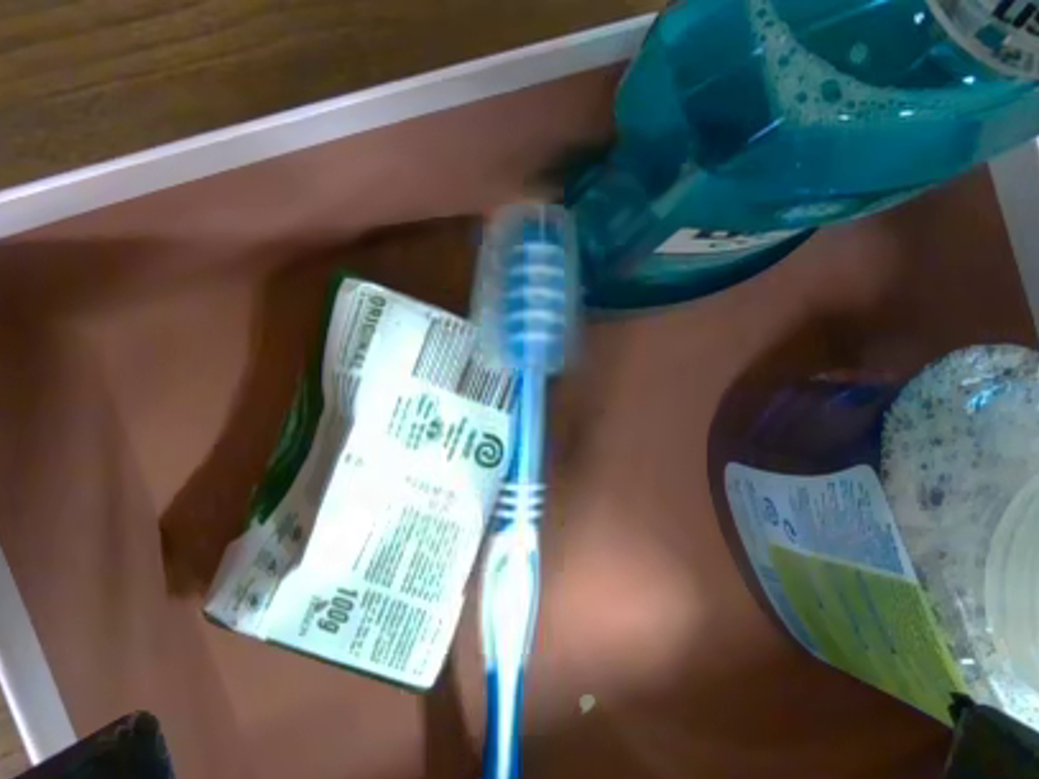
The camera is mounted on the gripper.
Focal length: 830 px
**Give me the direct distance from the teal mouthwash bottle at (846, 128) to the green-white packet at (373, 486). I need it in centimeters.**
Around 12.5 centimeters

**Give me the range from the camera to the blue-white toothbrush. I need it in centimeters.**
Around 19.9 centimeters

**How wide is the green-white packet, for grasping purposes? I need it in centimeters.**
Around 5.5 centimeters

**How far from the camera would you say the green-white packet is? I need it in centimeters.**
Around 18.8 centimeters

